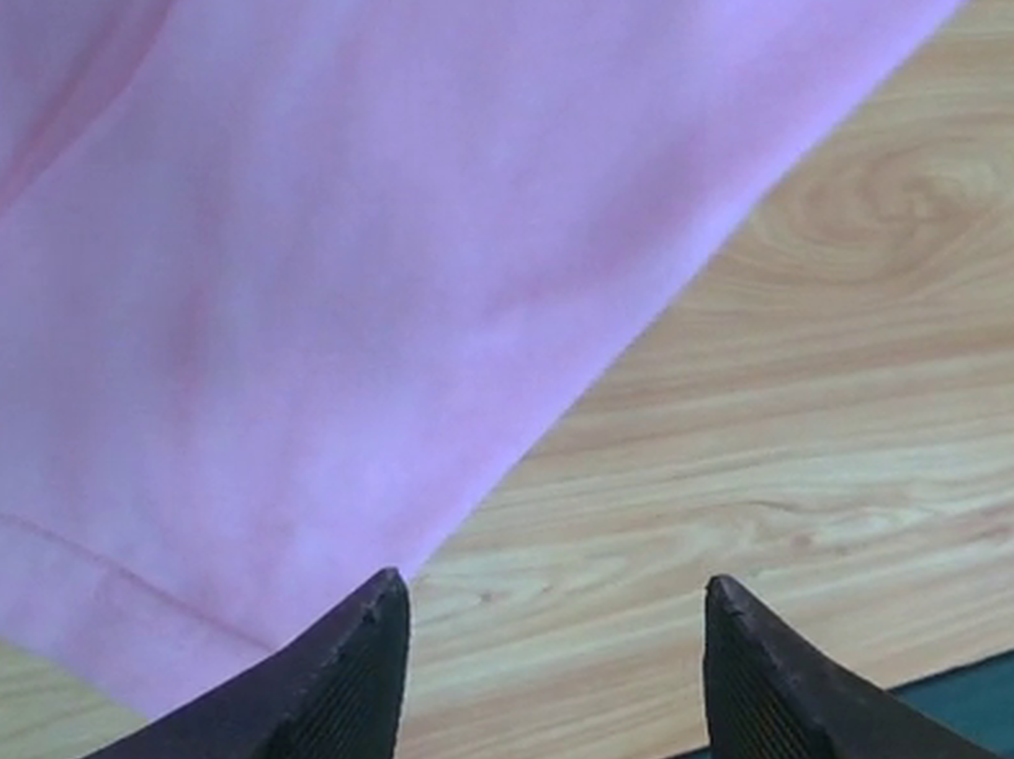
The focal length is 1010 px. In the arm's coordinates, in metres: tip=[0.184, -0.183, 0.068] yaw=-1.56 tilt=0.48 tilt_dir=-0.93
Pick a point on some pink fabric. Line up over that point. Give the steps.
Pink fabric: pixel (196, 191)
Spot straight below the gripper: (436, 404)
Gap right in the image ≈ -0.036 m
Gap up in the image ≈ 0.047 m
Image right, in the arm's axes = (cos(yaw), sin(yaw)) = (cos(-1.56), sin(-1.56)) = (0.011, -1.000)
Image up, in the arm's axes = (-sin(yaw), cos(yaw)) = (1.000, 0.011)
Move = gap right · image right + gap up · image up = -0.036 · (0.011, -1.000) + 0.047 · (1.000, 0.011) = (0.047, 0.037) m
New position = tip + move = (0.184, -0.183) + (0.047, 0.037) = (0.231, -0.146) m
Length of the move = √(0.047² + 0.037²) = 0.060 m
Lined up already (within 0.02 m)? 0.060 ≥ 0.02, so no
